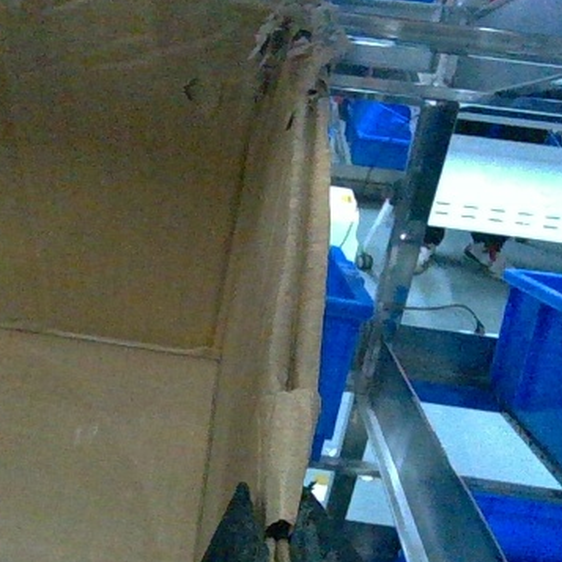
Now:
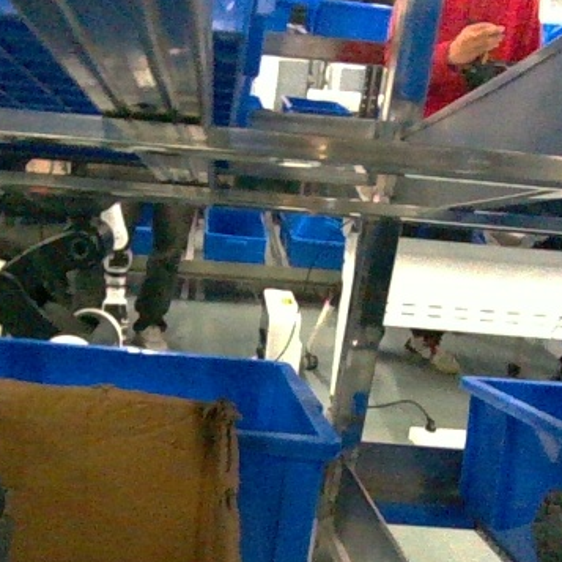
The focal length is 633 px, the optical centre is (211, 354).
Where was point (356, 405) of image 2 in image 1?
[397, 294]
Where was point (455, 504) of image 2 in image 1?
[485, 388]
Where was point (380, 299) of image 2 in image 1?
[431, 188]
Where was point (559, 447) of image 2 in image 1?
out of view
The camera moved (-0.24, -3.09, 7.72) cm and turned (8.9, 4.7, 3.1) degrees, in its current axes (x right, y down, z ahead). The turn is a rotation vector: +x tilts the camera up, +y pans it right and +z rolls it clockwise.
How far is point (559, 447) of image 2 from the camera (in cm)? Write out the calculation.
Match in image 1: out of view, so can't triangulate
Depth ≈ 62.3 cm
